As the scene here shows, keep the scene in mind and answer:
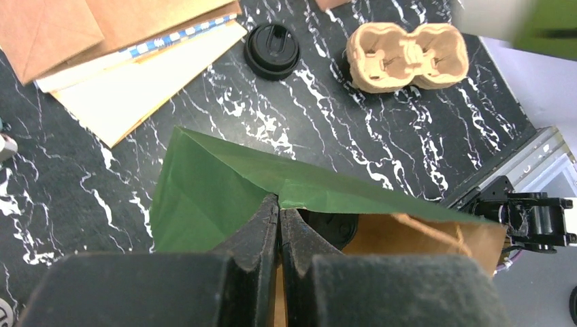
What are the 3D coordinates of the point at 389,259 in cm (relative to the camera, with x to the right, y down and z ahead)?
(1.2, 1.1, 3.4)

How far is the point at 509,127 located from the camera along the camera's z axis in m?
0.602

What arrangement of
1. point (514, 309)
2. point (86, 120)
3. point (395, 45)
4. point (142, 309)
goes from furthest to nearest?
point (514, 309) > point (395, 45) > point (86, 120) > point (142, 309)

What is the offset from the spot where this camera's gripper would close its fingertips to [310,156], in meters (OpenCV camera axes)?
(0.046, -0.034, 0.325)

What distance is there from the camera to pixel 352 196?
14.1 cm

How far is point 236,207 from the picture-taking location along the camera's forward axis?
0.163m

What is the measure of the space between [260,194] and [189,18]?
1.152 ft

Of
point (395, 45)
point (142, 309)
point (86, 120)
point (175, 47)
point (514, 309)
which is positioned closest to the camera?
point (142, 309)

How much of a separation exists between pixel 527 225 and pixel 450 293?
53.9 centimetres

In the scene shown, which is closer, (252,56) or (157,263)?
(157,263)

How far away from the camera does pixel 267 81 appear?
47.0 cm

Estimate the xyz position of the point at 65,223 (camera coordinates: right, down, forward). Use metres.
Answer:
(-0.278, 0.072, 0.371)

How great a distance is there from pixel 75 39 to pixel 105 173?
168mm

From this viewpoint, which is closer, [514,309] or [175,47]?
[175,47]

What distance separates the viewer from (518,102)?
0.620 meters

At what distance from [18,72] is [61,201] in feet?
0.537

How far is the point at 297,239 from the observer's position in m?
0.088

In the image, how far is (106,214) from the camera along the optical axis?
0.385m

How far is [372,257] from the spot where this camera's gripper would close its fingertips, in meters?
0.118

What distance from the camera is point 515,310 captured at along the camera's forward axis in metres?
0.539

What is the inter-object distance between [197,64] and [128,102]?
0.113m

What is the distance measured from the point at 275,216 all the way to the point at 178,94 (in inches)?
14.72

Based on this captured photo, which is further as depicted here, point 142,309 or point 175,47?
point 175,47

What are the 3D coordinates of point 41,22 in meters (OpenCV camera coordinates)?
(-0.293, -0.175, 0.353)

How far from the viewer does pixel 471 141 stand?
56.8cm

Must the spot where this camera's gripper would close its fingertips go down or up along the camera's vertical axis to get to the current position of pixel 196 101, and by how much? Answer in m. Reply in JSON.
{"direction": "up", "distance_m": 0.113}

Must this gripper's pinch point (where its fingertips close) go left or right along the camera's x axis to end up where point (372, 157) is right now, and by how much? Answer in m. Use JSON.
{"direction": "right", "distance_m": 0.156}
